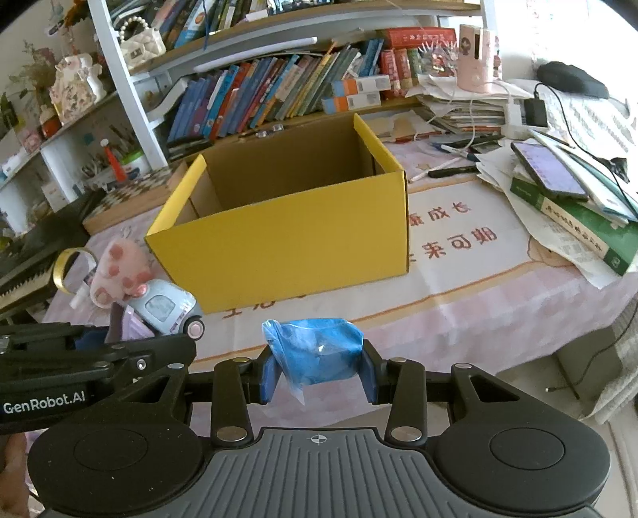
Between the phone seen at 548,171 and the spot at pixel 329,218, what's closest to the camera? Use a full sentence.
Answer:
Looking at the phone seen at 548,171 and the spot at pixel 329,218, what sits nearer the lens is the spot at pixel 329,218.
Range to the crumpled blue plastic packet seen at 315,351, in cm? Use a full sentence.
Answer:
The depth of the crumpled blue plastic packet seen at 315,351 is 12.1 centimetres.
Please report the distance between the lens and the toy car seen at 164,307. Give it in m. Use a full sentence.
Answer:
Along the camera's viewing axis, the toy car seen at 164,307 is 0.146 metres out.
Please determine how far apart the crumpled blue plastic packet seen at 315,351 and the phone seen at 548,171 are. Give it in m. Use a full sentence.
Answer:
Measured in 3D, the distance from the crumpled blue plastic packet seen at 315,351 to the phone seen at 548,171 is 0.407 metres.
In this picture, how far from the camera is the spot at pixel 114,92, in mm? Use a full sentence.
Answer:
From the viewpoint of this photo, the spot at pixel 114,92 is 543 millimetres away.
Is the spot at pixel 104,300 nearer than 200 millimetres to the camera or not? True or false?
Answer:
false
